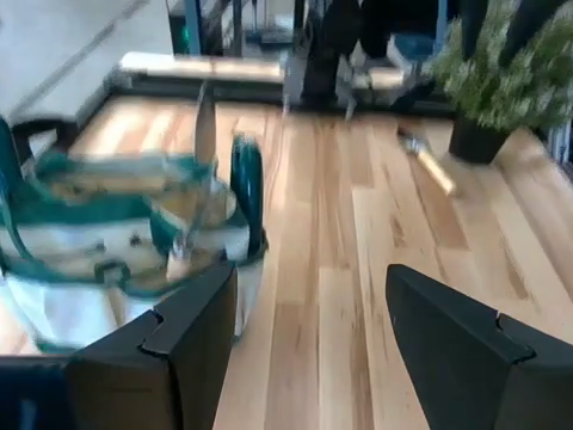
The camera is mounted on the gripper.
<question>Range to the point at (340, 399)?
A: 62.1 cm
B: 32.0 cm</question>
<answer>B</answer>
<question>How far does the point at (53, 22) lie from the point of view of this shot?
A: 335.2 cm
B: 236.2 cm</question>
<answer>A</answer>
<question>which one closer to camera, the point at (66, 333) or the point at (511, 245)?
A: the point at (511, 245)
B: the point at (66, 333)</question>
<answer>B</answer>
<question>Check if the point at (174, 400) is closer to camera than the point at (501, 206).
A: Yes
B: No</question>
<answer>A</answer>
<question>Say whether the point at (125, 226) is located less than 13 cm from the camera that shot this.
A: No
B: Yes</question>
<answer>A</answer>
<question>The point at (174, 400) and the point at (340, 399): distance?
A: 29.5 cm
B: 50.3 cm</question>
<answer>A</answer>
